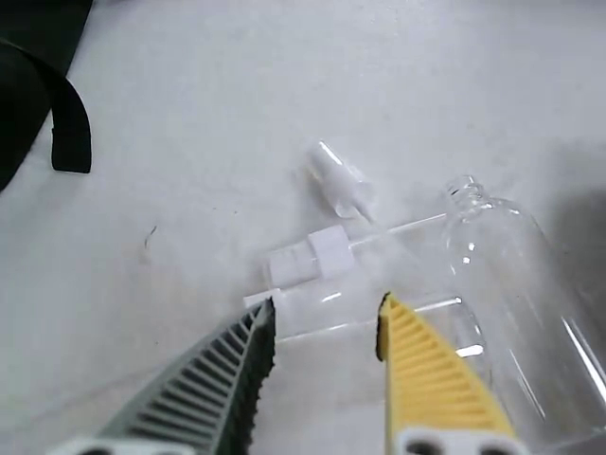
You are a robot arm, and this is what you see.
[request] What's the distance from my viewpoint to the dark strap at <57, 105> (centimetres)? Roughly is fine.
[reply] 25 centimetres
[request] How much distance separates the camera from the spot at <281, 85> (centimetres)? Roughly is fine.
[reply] 29 centimetres
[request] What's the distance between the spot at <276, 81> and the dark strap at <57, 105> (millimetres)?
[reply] 134 millimetres
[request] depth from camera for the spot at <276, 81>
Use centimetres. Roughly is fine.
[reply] 29 centimetres
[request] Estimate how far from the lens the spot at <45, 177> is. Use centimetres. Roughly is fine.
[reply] 26 centimetres
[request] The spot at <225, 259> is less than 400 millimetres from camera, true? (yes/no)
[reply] yes
